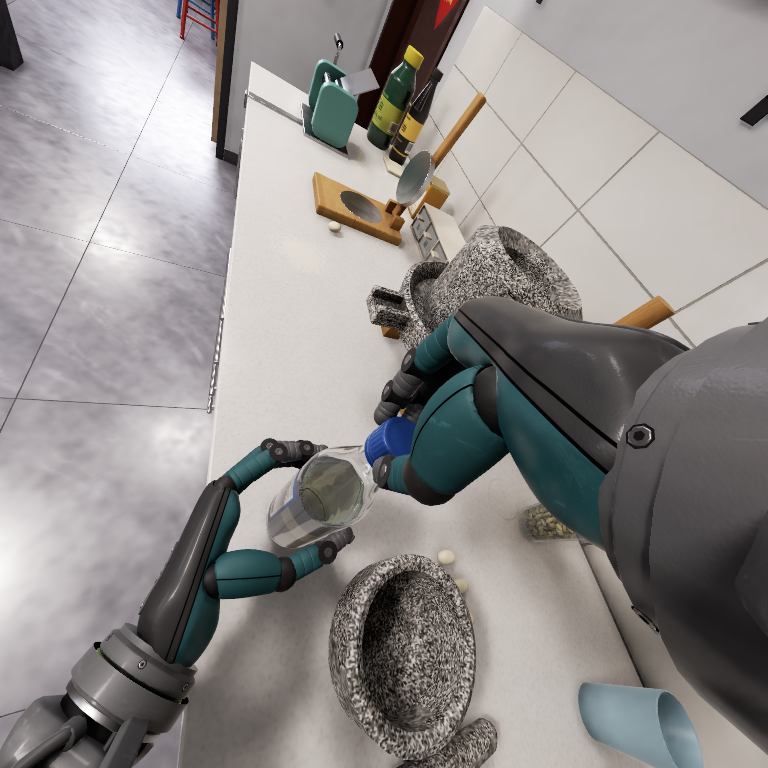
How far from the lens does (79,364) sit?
1.10 metres

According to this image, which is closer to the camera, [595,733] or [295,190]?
[595,733]

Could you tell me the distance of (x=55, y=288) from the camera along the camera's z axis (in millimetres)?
1189

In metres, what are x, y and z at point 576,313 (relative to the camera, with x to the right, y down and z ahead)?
(0.248, -0.091, 0.389)

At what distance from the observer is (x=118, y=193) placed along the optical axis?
1.57m

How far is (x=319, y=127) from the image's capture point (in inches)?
34.41

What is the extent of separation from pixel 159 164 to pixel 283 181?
1.80 meters

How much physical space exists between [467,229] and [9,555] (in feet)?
5.13

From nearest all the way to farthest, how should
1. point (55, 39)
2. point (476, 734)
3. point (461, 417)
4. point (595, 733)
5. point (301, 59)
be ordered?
point (461, 417), point (476, 734), point (595, 733), point (301, 59), point (55, 39)

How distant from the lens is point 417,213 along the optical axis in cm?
94.1

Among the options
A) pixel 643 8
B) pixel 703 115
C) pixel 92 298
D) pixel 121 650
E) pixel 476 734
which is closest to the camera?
pixel 121 650

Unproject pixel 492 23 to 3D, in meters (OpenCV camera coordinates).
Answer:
(0.333, -1.105, 0.923)

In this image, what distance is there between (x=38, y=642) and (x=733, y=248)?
164.3 centimetres

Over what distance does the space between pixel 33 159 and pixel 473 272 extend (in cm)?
225.8

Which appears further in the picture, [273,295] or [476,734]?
[273,295]

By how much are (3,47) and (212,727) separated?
9.972ft

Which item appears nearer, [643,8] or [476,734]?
[476,734]

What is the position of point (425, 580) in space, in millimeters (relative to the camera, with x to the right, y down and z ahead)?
(44, 207, 316)

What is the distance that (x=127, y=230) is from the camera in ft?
4.86

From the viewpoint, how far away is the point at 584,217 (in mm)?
624

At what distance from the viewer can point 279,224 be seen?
2.009 ft

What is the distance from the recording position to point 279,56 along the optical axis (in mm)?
1772

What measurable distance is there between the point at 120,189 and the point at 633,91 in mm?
2170
